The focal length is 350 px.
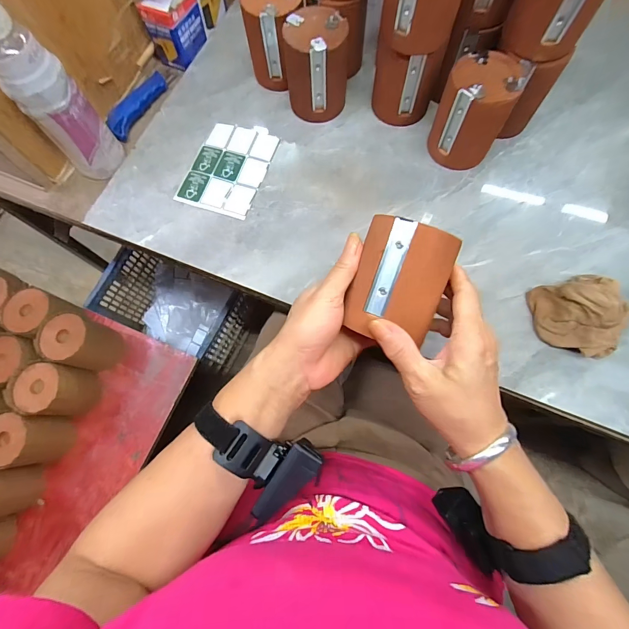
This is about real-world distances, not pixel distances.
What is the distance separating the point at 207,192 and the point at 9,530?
0.637 metres

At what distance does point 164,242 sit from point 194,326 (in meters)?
0.615

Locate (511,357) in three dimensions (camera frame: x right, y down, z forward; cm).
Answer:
(21.7, 4.7, 38.7)

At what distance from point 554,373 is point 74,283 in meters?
1.400

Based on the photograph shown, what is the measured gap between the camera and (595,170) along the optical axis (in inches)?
18.15

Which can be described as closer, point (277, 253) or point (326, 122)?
point (277, 253)

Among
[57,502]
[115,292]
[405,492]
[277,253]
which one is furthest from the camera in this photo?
[115,292]

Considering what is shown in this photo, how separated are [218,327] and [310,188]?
504 millimetres

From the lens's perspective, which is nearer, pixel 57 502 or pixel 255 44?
pixel 255 44

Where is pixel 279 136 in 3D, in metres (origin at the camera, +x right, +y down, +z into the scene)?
(-0.049, -0.248, 0.491)

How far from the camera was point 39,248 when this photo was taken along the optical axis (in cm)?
127.1

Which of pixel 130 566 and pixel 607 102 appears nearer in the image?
pixel 130 566

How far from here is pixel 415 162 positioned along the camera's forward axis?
47.1cm

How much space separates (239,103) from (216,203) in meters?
0.174

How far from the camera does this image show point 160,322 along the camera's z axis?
1.099 metres

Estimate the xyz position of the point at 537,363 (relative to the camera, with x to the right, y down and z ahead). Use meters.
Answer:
(0.241, 0.053, 0.381)

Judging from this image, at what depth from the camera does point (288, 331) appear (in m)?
0.298

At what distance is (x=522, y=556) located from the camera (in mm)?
253

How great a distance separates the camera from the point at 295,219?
17.92 inches

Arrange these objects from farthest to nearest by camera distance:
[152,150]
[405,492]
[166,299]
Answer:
[166,299] → [152,150] → [405,492]

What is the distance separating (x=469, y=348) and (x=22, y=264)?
154.2cm

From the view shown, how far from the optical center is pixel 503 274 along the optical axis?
41.6 cm

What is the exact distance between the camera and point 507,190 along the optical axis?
45.4cm
